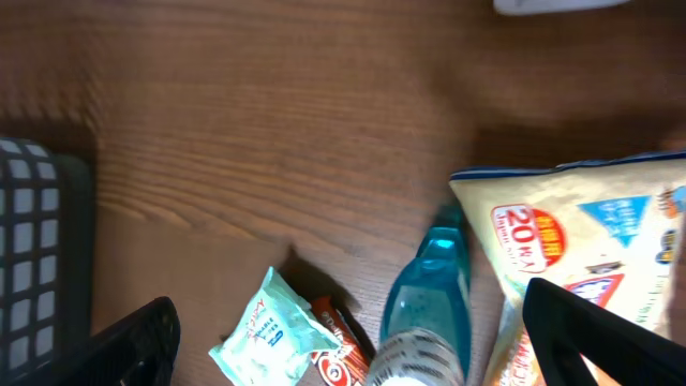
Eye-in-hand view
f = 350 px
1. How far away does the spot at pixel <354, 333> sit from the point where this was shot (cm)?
Approximately 29.1 centimeters
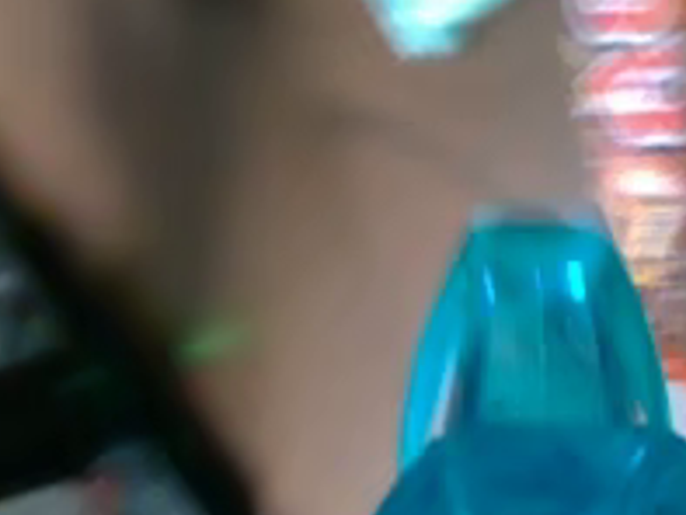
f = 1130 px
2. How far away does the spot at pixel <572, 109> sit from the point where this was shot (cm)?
Approximately 36.1 centimeters
